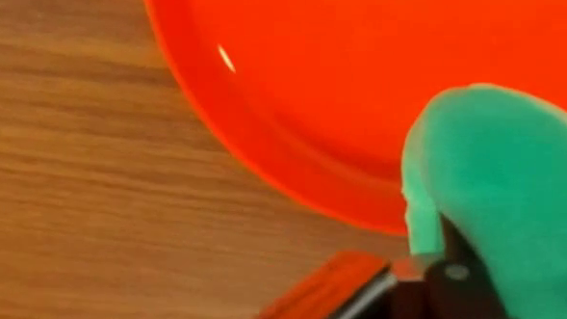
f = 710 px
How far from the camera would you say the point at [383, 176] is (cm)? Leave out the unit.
24.3
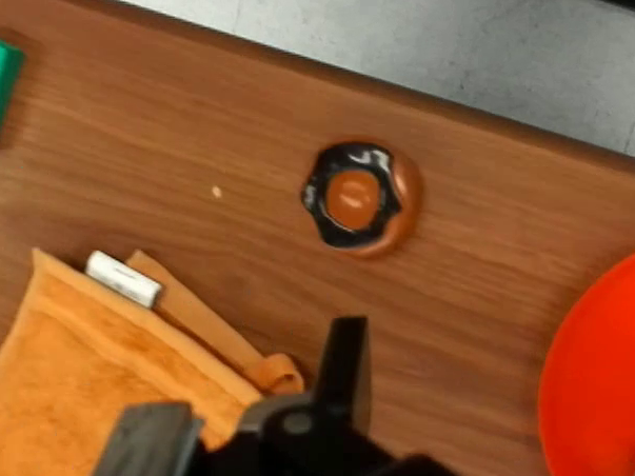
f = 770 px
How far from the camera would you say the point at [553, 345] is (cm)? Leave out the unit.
36.2
